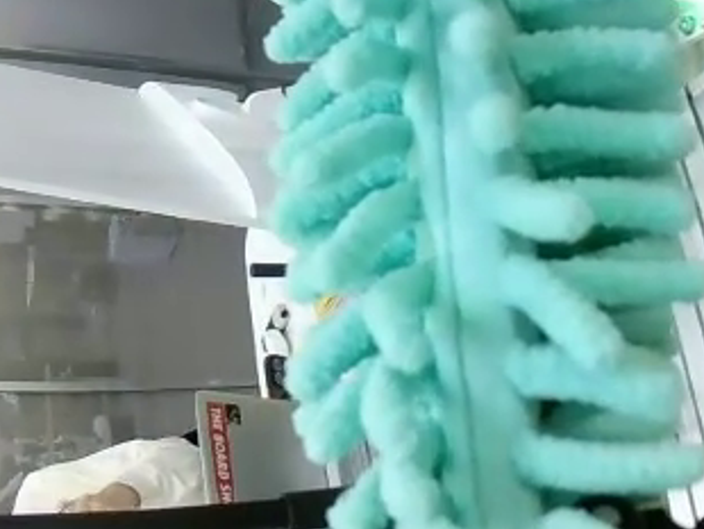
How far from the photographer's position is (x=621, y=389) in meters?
0.098

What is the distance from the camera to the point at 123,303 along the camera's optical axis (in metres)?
3.364

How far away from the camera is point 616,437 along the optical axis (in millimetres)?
101

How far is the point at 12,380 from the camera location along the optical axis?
311.9 cm

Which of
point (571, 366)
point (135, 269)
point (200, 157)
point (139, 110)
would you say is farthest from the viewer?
point (135, 269)

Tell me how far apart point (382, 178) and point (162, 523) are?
341 mm

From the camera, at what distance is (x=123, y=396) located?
3.301m

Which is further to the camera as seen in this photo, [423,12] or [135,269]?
[135,269]

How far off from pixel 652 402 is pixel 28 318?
3.394 m

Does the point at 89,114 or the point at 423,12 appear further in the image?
the point at 89,114

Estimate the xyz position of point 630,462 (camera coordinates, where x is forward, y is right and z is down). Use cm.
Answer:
(9.7, 3.5, 2.6)

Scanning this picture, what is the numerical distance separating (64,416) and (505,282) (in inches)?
132.74

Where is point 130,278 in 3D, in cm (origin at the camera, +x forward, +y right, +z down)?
(339.8, -94.7, 6.6)

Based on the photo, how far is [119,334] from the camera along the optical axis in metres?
3.334

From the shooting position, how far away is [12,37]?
3408mm

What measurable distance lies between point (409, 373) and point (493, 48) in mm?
46

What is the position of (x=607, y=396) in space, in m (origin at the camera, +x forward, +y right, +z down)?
(0.099, 0.032, 0.017)

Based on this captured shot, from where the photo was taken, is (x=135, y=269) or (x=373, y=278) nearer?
(x=373, y=278)

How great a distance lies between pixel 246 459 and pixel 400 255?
2.893 feet

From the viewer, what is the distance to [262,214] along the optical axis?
0.651 m

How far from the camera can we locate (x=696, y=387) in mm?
639

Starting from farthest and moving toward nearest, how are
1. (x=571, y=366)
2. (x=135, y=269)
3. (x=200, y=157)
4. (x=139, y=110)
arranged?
(x=135, y=269)
(x=139, y=110)
(x=200, y=157)
(x=571, y=366)
